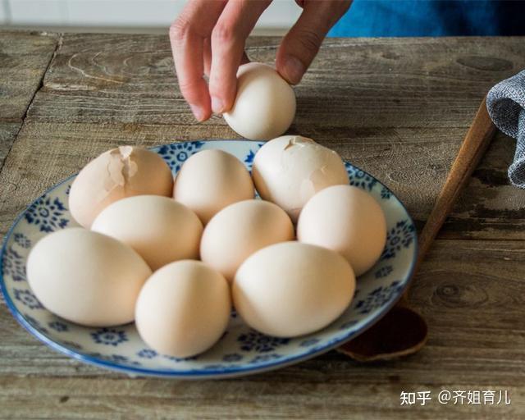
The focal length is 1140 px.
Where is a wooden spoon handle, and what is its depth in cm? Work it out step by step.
Pixel: (457, 176)
Opposite edges: (414, 271), (485, 98)
Apparent size = sqrt((485 - 414)^2 + (271 - 98)^2) = 187 px
Physical size ≈ 11.3 cm
Depth = focal length * physical size / apparent size = 1140 * 11.3 / 187 = 68.9 cm
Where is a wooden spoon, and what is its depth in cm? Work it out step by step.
Pixel: (404, 317)
Opposite edges: (376, 359), (485, 98)
Apparent size = sqrt((485 - 376)^2 + (359 - 98)^2) = 283 px
Physical size ≈ 14.2 cm
Depth = focal length * physical size / apparent size = 1140 * 14.2 / 283 = 57.2 cm
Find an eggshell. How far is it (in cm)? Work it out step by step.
Pixel: (86, 276)
Opposite edges: (29, 258), (137, 293)
Apparent size = sqrt((137 - 29)^2 + (293 - 258)^2) = 114 px
Physical size ≈ 5.4 cm
Depth = focal length * physical size / apparent size = 1140 * 5.4 / 114 = 54.0 cm
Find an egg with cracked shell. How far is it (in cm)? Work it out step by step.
Pixel: (117, 180)
Opposite edges: (69, 201), (164, 162)
Apparent size = sqrt((164 - 69)^2 + (201 - 162)^2) = 103 px
Physical size ≈ 5.5 cm
Depth = focal length * physical size / apparent size = 1140 * 5.5 / 103 = 60.9 cm
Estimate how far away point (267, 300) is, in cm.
52.8
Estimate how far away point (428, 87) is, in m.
0.810
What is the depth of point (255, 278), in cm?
53.3
